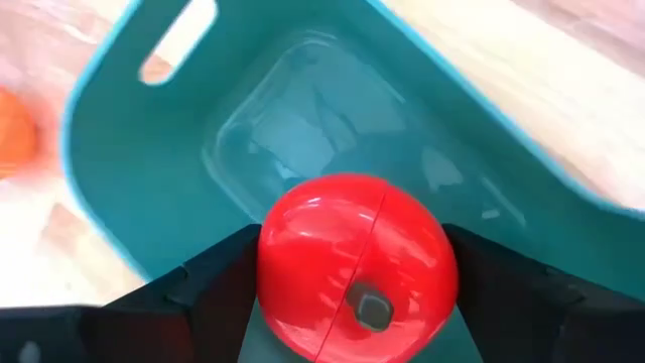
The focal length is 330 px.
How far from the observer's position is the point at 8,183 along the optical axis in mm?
164

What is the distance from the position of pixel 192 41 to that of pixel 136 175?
6.6 centimetres

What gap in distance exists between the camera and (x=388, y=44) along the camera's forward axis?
0.10 meters

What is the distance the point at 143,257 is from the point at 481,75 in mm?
129

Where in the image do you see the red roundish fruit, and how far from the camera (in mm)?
(352, 267), 78 mm

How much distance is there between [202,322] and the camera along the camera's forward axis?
0.211 feet

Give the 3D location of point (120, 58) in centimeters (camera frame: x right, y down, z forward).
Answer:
(-5.6, -3.5, 8.9)

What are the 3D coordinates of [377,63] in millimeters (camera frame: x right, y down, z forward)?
(19, -45, 121)

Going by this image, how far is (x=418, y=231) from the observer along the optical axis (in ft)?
0.26

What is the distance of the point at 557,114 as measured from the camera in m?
0.12

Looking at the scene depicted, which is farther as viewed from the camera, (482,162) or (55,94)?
(55,94)

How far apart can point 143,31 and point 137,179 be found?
48mm

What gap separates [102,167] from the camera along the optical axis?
0.327 ft

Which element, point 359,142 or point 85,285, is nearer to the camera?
point 359,142

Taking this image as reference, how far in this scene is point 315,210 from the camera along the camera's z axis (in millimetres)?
80

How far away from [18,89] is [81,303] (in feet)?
0.36

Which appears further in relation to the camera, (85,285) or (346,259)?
(85,285)

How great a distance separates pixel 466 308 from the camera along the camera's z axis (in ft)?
0.30
